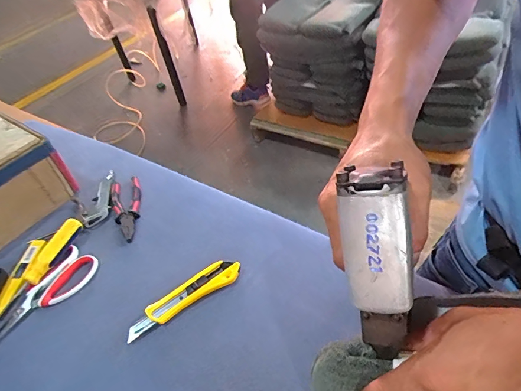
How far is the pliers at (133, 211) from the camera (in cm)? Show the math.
Opposite edges: (131, 177), (131, 242)
True size parallel to the image plane: about 11.4 cm
Size in the image = 242 - 177 = 65 px
Focal length: about 360 px
Depth = focal length * true size / size in the image = 360 * 11.4 / 65 = 63.1 cm
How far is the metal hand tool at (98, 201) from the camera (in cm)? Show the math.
Opposite edges: (114, 174), (84, 226)
True size parallel to the image plane: about 11.0 cm
Size in the image = sqrt((114 - 84)^2 + (226 - 174)^2) = 60 px
Depth = focal length * true size / size in the image = 360 * 11.0 / 60 = 66.0 cm
